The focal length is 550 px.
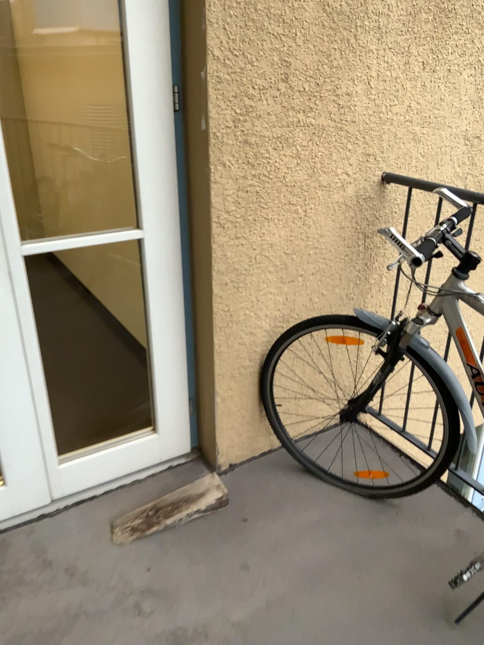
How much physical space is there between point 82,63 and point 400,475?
2.53m

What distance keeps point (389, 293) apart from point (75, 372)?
157 cm

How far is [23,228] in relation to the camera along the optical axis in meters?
3.35

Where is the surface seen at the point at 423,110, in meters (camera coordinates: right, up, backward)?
(0.65, 0.76, -1.97)

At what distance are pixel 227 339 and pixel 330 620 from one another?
0.90 meters

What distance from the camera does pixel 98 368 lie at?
2804 millimetres

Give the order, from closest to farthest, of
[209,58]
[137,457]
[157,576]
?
1. [209,58]
2. [157,576]
3. [137,457]

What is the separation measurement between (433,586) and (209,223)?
126cm

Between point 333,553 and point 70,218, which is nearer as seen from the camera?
point 333,553

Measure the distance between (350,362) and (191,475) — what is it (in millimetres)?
780

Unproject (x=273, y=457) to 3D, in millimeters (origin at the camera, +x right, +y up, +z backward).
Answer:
(122, -522, -2133)

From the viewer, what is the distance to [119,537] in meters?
1.78

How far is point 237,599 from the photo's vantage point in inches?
62.1

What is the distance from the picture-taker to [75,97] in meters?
2.95

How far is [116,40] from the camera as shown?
277 centimetres

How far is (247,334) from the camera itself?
6.36 ft

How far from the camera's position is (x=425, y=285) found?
1.46 meters

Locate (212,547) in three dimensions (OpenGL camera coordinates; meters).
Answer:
(-0.09, -0.71, -1.75)

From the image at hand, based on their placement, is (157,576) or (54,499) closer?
(157,576)

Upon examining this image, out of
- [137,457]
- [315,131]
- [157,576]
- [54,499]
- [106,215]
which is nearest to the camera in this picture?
[157,576]

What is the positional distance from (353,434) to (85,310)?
6.43ft

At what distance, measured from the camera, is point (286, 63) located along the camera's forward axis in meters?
1.63

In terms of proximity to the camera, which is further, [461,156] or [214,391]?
[461,156]
